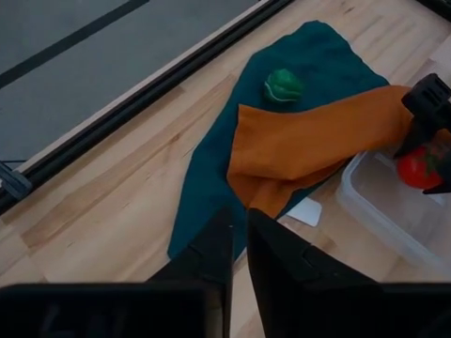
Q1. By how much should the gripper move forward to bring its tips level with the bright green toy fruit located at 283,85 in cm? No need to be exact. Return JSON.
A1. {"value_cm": 35}

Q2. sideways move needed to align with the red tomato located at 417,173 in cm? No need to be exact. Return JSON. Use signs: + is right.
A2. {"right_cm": 25}

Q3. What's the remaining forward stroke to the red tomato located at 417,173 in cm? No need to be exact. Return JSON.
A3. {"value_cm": 26}

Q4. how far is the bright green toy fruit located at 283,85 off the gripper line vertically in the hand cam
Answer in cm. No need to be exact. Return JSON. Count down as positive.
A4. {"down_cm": -2}

